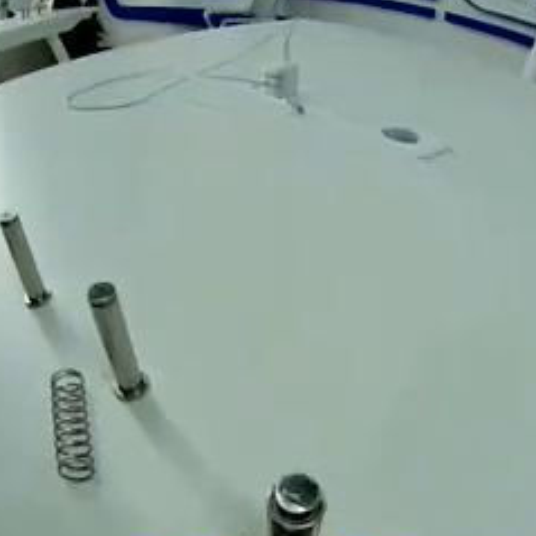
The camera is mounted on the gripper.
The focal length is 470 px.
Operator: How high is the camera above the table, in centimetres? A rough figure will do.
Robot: It's 17 centimeters up.
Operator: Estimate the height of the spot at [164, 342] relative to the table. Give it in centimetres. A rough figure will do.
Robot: It's 0 centimeters up.
